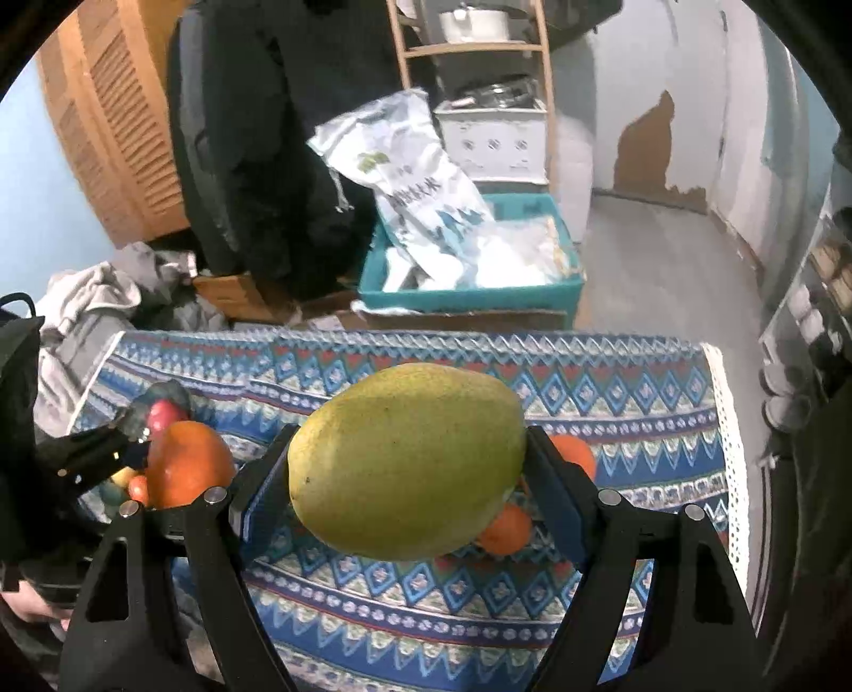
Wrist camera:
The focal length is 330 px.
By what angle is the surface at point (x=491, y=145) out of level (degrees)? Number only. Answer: 87
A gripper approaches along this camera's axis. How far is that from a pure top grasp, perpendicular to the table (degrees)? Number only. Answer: 35
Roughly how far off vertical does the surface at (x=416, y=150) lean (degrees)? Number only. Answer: 19
